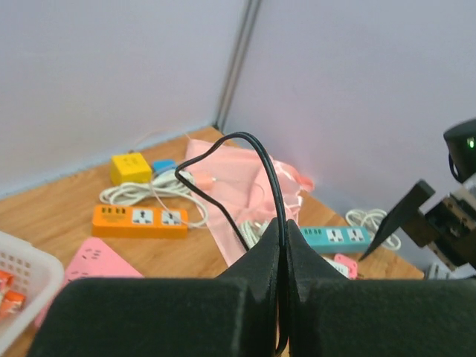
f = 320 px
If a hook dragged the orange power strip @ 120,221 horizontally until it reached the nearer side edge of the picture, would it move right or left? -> Left.
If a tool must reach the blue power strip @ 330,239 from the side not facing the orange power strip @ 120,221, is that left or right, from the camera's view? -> Right.
